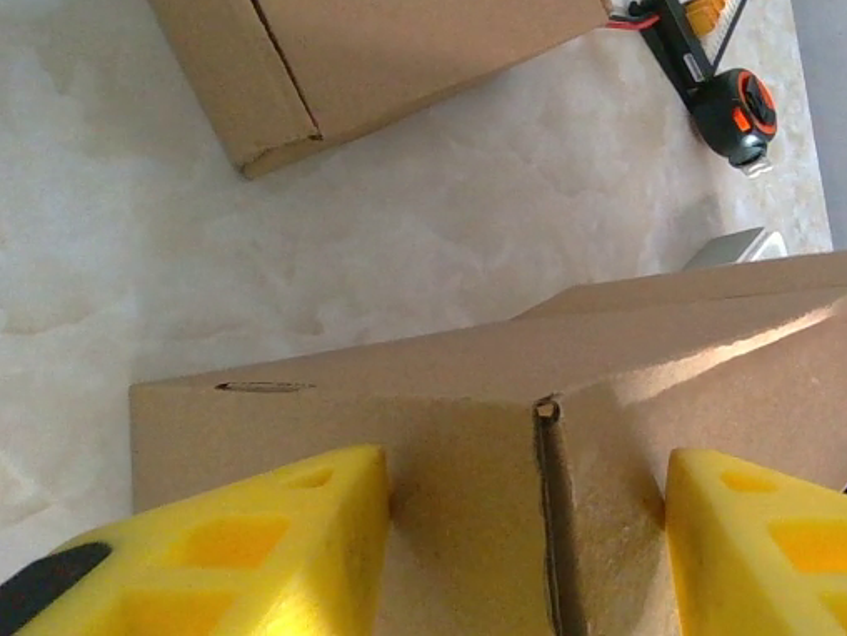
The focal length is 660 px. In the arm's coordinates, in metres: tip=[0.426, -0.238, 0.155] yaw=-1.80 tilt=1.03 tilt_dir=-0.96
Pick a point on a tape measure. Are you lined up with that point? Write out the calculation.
Tape measure: at (744, 111)
Going straight down, the gripper lands at: (526, 480)
Error right in the image: about 0.297 m
Error up in the image: about 0.186 m
Image right, in the arm's axes = (cos(yaw), sin(yaw)) = (cos(-1.80), sin(-1.80)) = (-0.227, -0.974)
Image up, in the arm's axes = (-sin(yaw), cos(yaw)) = (0.974, -0.227)
Move = error right * image right + error up * image up = 0.297 * (-0.227, -0.974) + 0.186 * (0.974, -0.227) = (0.114, -0.331) m
Target = tip + move = (0.426, -0.238) + (0.114, -0.331) = (0.540, -0.569) m
Distance to move = sqrt(0.114^2 + (-0.331)^2) = 0.350 m
Lined up (within 0.02 m)? 0.350 >= 0.02, so no
